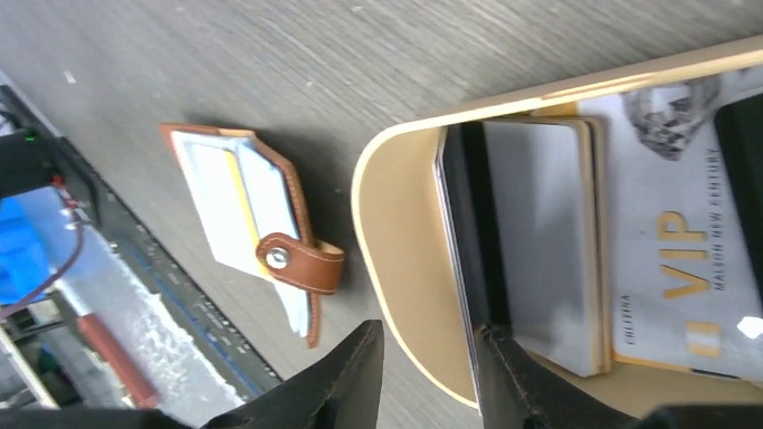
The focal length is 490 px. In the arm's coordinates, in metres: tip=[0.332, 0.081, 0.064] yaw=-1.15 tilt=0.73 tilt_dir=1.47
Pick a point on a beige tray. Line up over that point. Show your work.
Beige tray: at (400, 223)
Where the gripper would land: (501, 275)
Offset right in the image ≈ -0.035 m
Offset up in the image ≈ 0.017 m
Image right, in the arm's axes = (cos(yaw), sin(yaw)) = (cos(-1.15), sin(-1.15)) = (0.408, -0.913)
Image up, in the arm's axes = (-sin(yaw), cos(yaw)) = (0.913, 0.408)
Move = offset right × image right + offset up × image up = -0.035 × (0.408, -0.913) + 0.017 × (0.913, 0.408) = (0.001, 0.039) m
Goal = tip + move = (0.332, 0.081) + (0.001, 0.039) = (0.333, 0.120) m
Length of the move = √(0.001² + 0.039²) = 0.039 m
Lined up before moving (within 0.02 m)? 0.039 ≥ 0.02, so no
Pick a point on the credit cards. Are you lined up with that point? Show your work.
Credit cards: at (540, 235)
Where the gripper would land: (501, 275)
Offset right in the image ≈ 0.013 m
Offset up in the image ≈ 0.020 m
Image right, in the arm's axes = (cos(yaw), sin(yaw)) = (cos(-1.15), sin(-1.15)) = (0.408, -0.913)
Image up, in the arm's axes = (-sin(yaw), cos(yaw)) = (0.913, 0.408)
Move = offset right × image right + offset up × image up = 0.013 × (0.408, -0.913) + 0.020 × (0.913, 0.408) = (0.024, -0.004) m
Goal = tip + move = (0.332, 0.081) + (0.024, -0.004) = (0.356, 0.077) m
Length of the move = √(0.024² + (-0.004)²) = 0.024 m
Lined up (within 0.02 m)? 0.024 ≥ 0.02, so no
